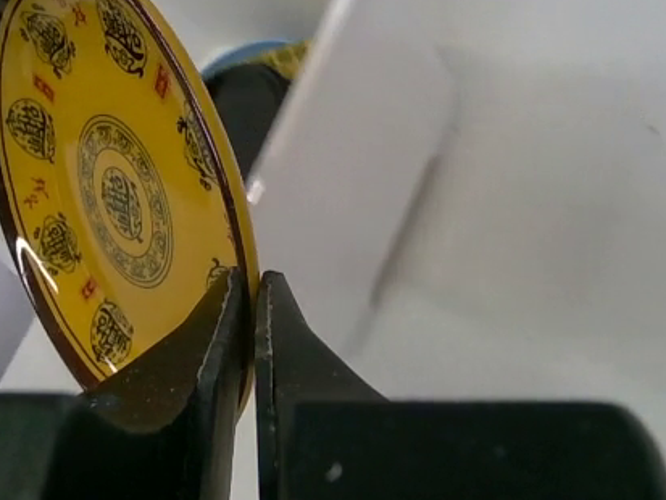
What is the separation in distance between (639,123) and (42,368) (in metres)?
0.599

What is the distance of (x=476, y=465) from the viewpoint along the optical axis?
1.27 inches

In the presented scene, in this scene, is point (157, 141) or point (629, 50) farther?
point (629, 50)

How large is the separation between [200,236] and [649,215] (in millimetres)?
286

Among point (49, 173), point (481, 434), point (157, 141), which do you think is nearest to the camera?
point (481, 434)

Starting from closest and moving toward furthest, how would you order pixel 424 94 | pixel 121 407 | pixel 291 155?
pixel 121 407
pixel 291 155
pixel 424 94

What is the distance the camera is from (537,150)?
0.409 m

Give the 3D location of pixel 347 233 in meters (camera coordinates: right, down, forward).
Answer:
(0.008, -0.010, 0.369)

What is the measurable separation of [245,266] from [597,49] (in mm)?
354

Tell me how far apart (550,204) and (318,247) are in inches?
5.87

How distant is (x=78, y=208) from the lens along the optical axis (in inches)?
8.33

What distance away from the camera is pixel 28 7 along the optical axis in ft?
0.583

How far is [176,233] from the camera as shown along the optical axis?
173mm

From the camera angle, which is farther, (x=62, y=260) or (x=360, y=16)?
(x=360, y=16)

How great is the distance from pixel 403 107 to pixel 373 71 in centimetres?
4.3

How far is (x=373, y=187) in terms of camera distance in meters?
0.375

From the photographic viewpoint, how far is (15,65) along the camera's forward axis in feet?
0.649

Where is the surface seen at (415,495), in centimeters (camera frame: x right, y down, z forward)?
(0.4, 1.2, 3.1)

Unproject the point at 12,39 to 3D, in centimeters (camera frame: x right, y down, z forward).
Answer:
(-10.3, -6.8, 19.1)

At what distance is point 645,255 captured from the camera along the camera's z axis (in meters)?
0.354

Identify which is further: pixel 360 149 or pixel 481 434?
pixel 360 149

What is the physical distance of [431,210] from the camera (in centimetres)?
44.1

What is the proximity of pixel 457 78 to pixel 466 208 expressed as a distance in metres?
0.106
